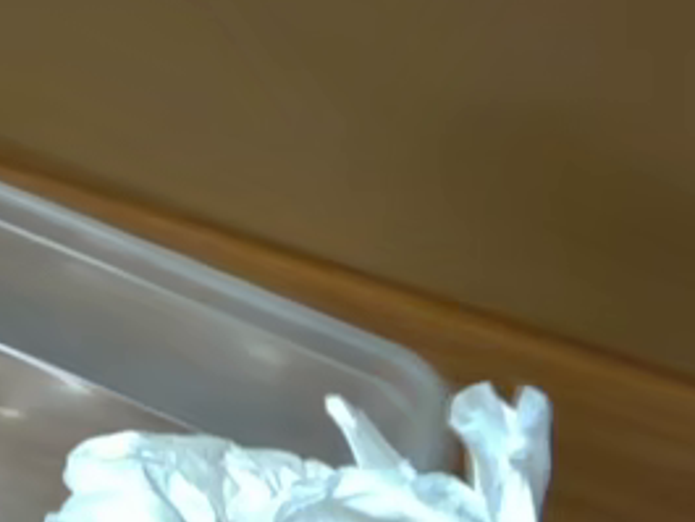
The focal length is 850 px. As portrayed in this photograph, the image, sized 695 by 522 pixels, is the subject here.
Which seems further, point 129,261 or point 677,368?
point 677,368

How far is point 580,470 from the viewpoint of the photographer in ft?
1.211

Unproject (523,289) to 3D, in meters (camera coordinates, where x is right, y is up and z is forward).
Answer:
(0.074, -0.013, 0.384)

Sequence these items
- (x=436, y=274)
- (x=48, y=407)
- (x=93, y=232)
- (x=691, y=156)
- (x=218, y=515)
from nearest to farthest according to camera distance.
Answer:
(x=218, y=515) → (x=93, y=232) → (x=691, y=156) → (x=48, y=407) → (x=436, y=274)

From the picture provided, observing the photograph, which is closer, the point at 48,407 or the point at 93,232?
the point at 93,232

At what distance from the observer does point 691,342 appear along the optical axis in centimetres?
38.9

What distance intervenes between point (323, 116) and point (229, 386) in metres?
0.107

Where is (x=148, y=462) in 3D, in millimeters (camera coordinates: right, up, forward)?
(-23, -23, 94)

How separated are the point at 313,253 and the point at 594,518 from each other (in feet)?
0.526

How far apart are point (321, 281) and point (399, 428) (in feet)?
0.449

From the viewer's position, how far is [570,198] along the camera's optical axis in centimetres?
33.4

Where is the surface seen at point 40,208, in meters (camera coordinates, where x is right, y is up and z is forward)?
(-0.101, 0.017, 0.268)

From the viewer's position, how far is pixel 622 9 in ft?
0.867

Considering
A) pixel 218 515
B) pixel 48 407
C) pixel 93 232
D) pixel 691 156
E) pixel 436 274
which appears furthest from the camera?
pixel 436 274

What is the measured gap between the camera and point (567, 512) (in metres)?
0.357

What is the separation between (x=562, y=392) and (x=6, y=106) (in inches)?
10.81

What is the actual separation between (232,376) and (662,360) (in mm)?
206

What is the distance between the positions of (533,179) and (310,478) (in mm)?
245

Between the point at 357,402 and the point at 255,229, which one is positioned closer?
the point at 357,402

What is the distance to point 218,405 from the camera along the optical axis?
317mm

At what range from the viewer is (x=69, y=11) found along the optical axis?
0.308 metres

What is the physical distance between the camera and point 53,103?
1.155 ft

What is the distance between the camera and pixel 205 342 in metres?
0.285
